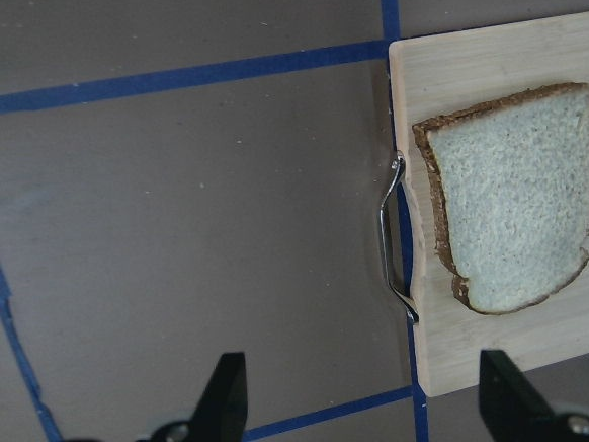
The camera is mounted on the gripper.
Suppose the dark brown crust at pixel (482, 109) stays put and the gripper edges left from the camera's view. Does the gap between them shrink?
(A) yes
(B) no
B
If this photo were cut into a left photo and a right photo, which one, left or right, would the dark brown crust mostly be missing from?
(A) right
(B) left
B
